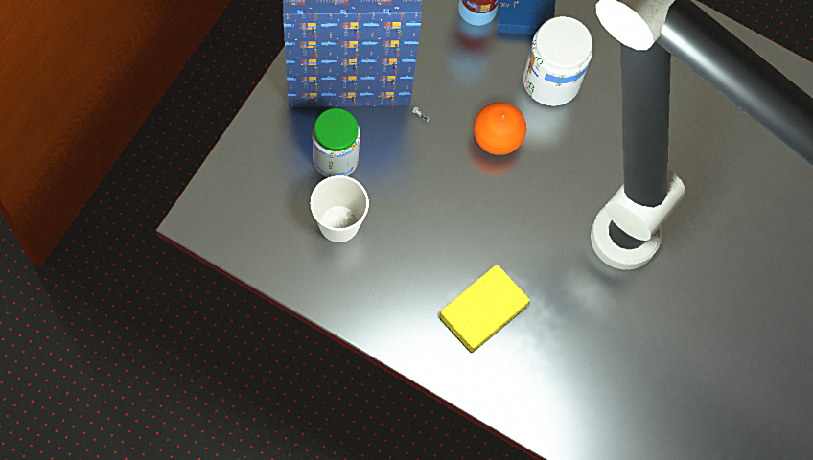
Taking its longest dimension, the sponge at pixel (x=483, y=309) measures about 0.12 meters.
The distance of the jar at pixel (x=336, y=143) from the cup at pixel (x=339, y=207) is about 0.13 meters.
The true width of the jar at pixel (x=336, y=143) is 0.07 meters.
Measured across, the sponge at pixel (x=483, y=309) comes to 0.07 meters.
